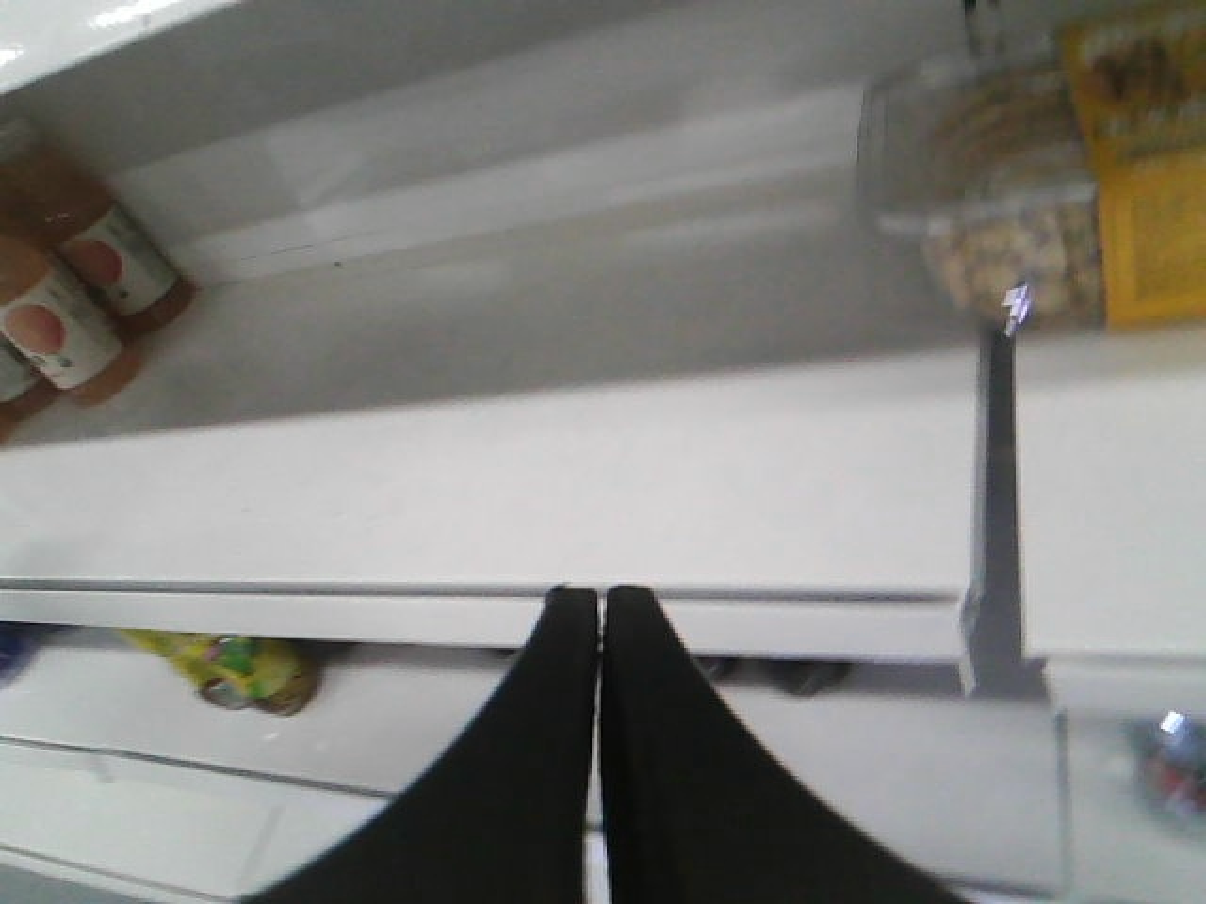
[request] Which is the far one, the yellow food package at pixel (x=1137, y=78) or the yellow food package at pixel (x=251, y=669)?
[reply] The yellow food package at pixel (x=251, y=669) is the more distant one.
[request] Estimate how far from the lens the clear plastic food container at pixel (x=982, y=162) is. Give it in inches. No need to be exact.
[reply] 15 in or so.
